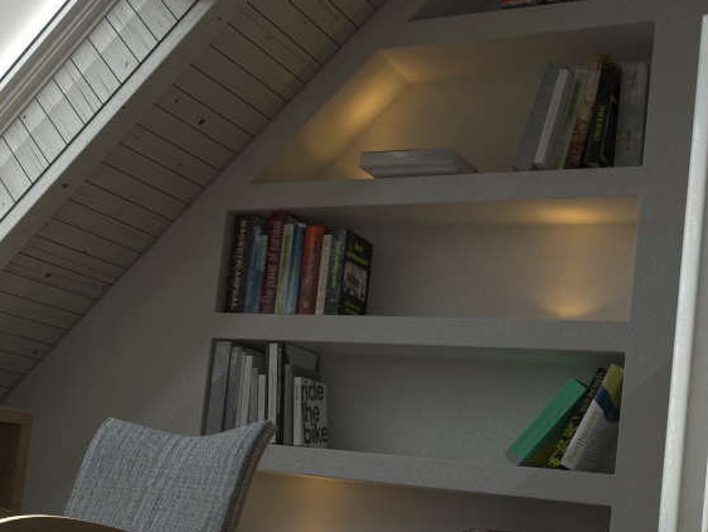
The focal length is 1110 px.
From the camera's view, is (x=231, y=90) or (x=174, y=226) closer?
(x=231, y=90)

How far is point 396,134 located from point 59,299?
0.97 metres

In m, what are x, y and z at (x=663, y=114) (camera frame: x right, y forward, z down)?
(0.65, 2.43, -0.31)

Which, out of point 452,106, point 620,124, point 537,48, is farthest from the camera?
point 452,106

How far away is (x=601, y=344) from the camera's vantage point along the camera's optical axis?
236 cm

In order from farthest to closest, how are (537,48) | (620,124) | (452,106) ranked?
(452,106) → (537,48) → (620,124)

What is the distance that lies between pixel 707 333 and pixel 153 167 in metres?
1.34

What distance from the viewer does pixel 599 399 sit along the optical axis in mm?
2359

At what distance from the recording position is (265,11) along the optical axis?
257 centimetres

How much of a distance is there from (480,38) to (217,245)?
81 centimetres

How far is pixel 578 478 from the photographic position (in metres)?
2.31

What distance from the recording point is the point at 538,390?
8.54 feet

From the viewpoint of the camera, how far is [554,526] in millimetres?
2509

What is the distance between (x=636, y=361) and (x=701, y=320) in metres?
0.25

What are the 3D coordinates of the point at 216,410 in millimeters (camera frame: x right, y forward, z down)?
(-347, 2754, 361)

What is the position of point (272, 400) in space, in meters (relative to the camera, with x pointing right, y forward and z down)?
(-0.20, 2.69, 0.33)

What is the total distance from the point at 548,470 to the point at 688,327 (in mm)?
435

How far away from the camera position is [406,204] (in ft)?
8.70

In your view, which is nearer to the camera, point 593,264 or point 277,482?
point 593,264

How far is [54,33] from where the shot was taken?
2521mm

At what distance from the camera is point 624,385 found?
91.3 inches

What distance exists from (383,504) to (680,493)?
708mm

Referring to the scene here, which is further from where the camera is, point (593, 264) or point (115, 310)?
point (115, 310)
